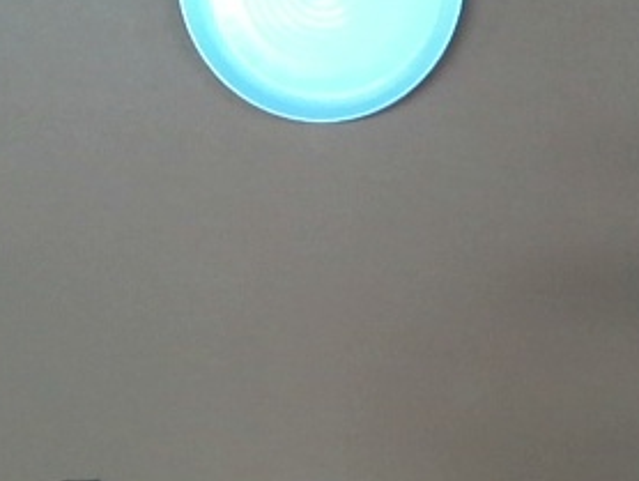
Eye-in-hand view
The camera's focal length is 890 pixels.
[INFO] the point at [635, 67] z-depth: 565mm.
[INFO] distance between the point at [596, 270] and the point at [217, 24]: 303mm.
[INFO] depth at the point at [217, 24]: 590mm.
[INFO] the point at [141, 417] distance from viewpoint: 666mm.
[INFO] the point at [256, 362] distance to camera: 645mm.
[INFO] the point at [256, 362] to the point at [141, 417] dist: 95mm.
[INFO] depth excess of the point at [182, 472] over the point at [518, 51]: 96mm.
